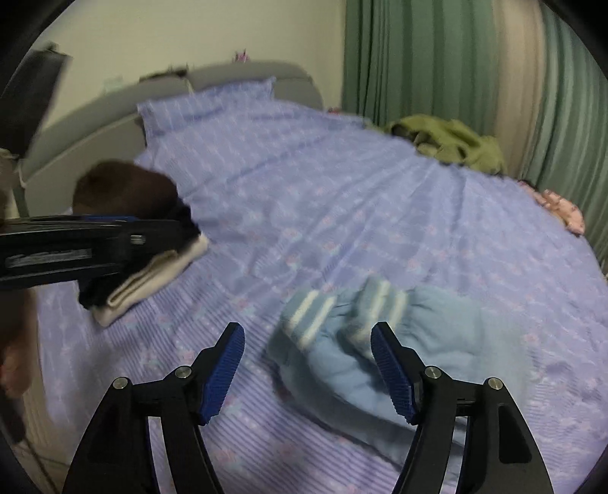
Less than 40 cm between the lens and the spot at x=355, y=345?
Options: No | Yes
Yes
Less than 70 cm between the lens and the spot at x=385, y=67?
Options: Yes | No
No
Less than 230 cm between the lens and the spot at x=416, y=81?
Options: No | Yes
Yes
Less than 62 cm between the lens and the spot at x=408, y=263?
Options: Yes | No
Yes
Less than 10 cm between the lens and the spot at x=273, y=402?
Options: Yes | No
No
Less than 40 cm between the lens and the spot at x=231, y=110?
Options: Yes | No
No
